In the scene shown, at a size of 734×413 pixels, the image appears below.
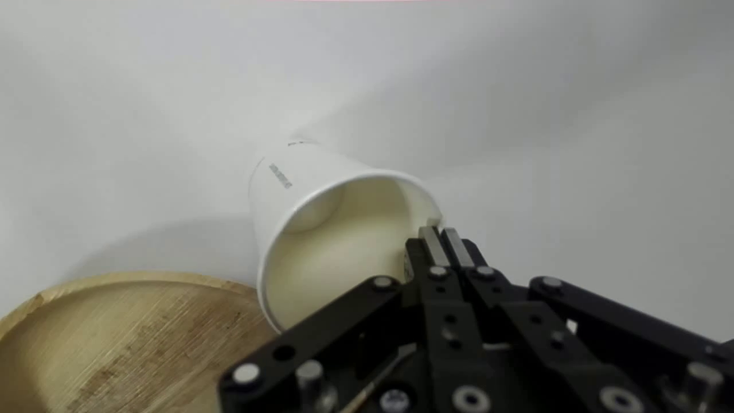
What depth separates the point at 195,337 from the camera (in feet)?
0.857

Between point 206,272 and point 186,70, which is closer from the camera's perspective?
point 186,70

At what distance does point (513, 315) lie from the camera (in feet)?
0.320

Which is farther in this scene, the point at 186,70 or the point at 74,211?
the point at 74,211

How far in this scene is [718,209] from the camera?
29.6 cm

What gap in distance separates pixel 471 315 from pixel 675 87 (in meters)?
0.248

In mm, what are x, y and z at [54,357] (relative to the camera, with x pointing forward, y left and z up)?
(251, 196, -97)

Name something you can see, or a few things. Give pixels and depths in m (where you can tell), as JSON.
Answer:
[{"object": "cup", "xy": [338, 229]}, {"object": "plate", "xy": [144, 343], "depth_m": 0.257}]

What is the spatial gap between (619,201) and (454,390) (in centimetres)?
26.6

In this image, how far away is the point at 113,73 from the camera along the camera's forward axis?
193 mm

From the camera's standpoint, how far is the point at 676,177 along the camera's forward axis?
0.908ft

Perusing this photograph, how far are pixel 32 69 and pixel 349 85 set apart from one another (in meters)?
0.152

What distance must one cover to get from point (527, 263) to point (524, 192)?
5.9 centimetres

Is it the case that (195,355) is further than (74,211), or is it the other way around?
(195,355)

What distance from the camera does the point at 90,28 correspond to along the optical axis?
0.183 meters

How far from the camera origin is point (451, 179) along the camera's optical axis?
24.8cm

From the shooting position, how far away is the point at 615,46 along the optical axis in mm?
229

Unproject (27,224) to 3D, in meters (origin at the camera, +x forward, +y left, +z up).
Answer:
(0.216, 0.183, -0.010)
